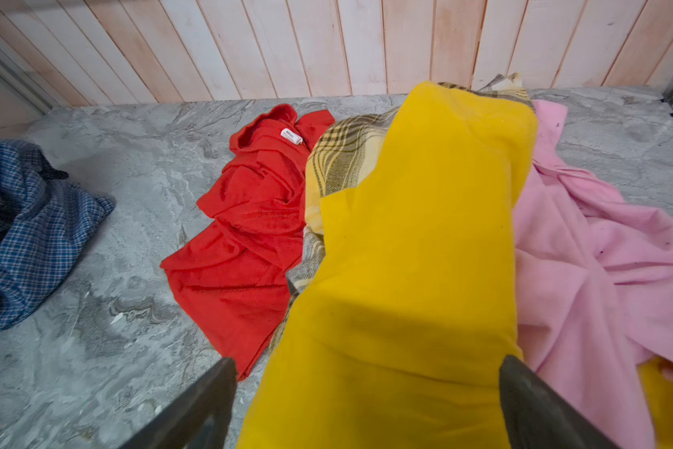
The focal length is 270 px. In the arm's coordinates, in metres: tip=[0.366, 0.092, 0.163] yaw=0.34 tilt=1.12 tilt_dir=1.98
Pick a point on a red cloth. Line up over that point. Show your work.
Red cloth: pixel (225, 273)
Where the gripper would land: (375, 385)
Offset right in the picture ≈ -0.176 m
Offset up in the picture ≈ 0.118 m
Picture right, in the arm's axes = (cos(yaw), sin(yaw)) = (cos(0.34), sin(0.34)) = (0.943, 0.333)
Picture up, in the arm's axes = (-sin(yaw), cos(yaw)) = (-0.333, 0.943)
Move = offset right * picture right + offset up * picture up = -0.176 * (0.943, 0.333) + 0.118 * (-0.333, 0.943) = (-0.205, 0.053) m
New position = tip + move = (0.366, 0.092) + (-0.205, 0.053) = (0.161, 0.145) m
Length of the move = sqrt((-0.205)^2 + 0.053^2) = 0.212 m
Lined up to begin with (within 0.02 m)? 0.212 >= 0.02, so no
